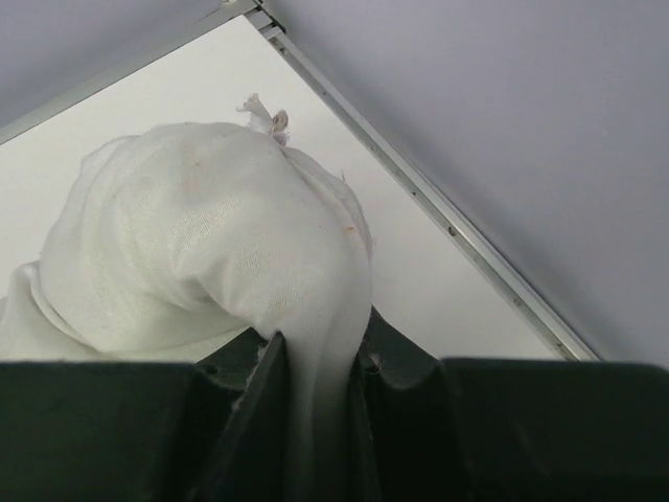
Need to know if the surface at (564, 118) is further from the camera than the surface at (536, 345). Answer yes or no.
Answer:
No.
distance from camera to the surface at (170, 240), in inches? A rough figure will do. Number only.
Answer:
5
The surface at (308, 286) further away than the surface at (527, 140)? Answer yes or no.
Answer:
No.
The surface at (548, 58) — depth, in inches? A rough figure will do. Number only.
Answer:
10
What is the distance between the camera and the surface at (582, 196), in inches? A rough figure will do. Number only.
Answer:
11
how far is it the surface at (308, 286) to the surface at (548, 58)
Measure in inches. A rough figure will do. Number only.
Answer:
9
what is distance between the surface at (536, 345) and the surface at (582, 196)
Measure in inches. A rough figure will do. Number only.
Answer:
5
